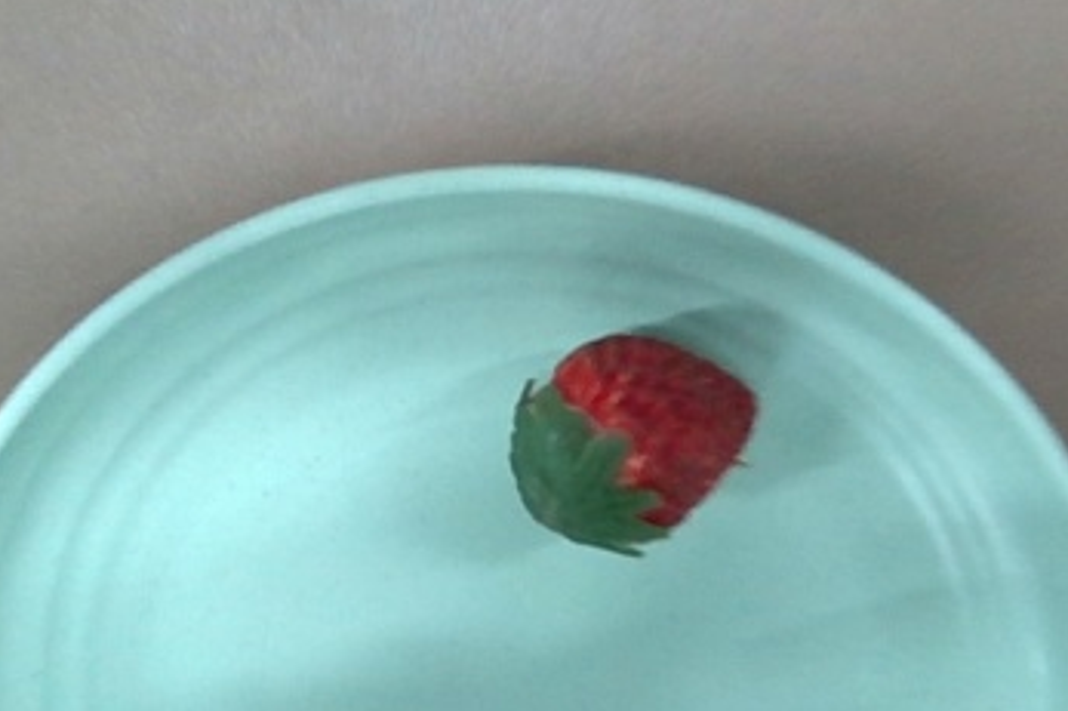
Q: Imagine someone sliding the plate near (250, 644) over to the strawberry near (638, 423). Right or left, in the image?
A: right
Q: If the strawberry near (638, 423) were slid to the plate near (250, 644), which way would it move in the image, down or up?
A: down
Q: Does the strawberry near (638, 423) exceed the width that fits between gripper fingers opened to 0.045 meters?
A: nope
